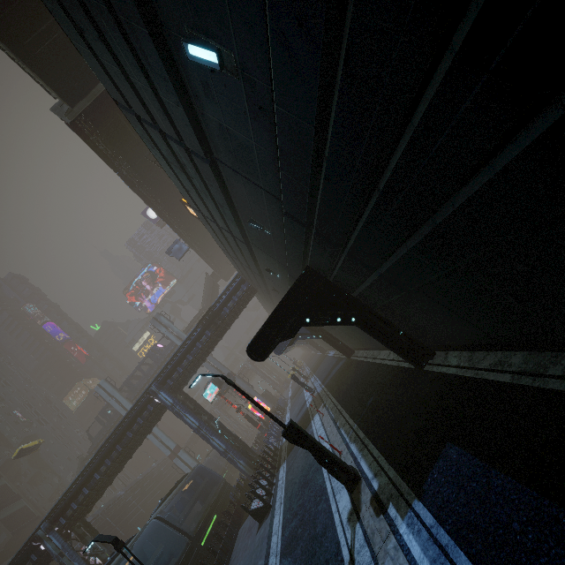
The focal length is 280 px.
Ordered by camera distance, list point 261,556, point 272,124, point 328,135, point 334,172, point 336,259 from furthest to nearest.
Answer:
point 261,556
point 336,259
point 272,124
point 334,172
point 328,135

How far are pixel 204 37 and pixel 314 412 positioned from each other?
2043cm

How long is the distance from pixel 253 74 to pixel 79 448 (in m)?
96.5

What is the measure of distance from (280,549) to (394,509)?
262 inches

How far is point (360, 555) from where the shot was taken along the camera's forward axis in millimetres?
6047

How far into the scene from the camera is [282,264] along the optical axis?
1312cm

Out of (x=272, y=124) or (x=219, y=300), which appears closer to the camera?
(x=272, y=124)

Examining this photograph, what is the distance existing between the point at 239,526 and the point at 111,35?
939 inches

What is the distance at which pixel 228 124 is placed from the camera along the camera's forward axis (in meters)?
5.71

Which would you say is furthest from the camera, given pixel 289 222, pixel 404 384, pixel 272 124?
pixel 404 384

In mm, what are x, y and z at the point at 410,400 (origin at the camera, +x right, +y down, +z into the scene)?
(3822, 3507, 8406)

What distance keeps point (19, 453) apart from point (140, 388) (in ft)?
53.7

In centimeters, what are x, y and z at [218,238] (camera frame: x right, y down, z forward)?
(-387, -264, 1709)

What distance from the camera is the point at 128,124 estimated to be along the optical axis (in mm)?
21125

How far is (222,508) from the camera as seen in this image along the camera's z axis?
20969mm

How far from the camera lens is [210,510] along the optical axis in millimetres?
19938

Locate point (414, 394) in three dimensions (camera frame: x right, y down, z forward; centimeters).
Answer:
(395, 334, 845)

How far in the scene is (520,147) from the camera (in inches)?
99.0

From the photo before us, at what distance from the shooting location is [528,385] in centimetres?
494

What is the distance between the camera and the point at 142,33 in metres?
4.59

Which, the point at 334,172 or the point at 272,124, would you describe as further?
the point at 272,124

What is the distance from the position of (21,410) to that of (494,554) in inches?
3844
